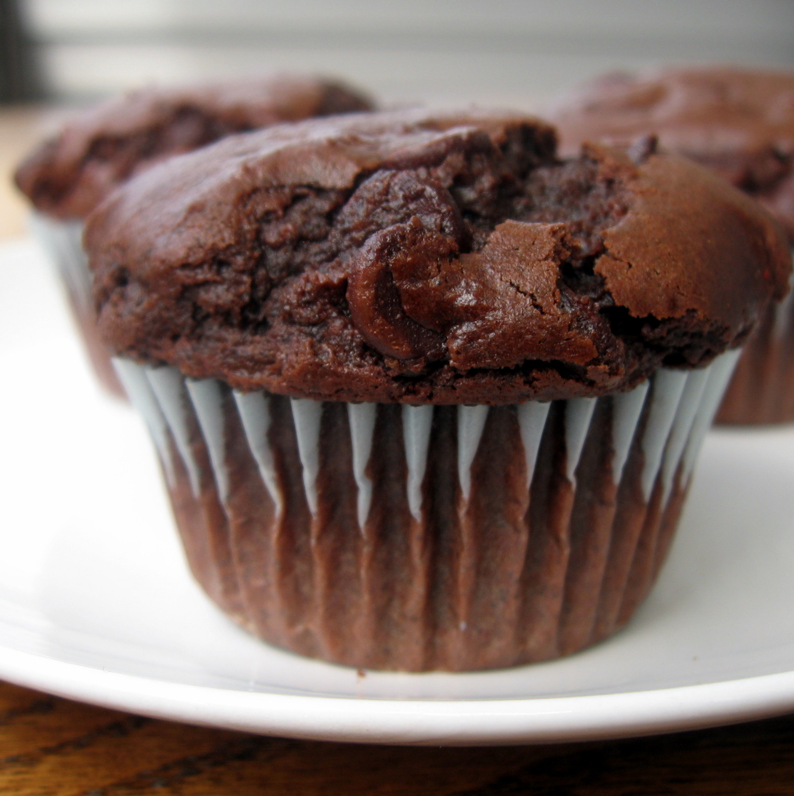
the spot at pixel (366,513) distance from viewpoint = 5.9 in.
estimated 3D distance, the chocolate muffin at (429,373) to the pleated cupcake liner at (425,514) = 0.8 in.
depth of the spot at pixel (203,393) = 5.9 in.
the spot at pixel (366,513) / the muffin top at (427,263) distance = 1.2 in.
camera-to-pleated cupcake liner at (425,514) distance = 5.9 in.
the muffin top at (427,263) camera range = 5.3 in.
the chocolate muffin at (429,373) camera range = 5.3 in.
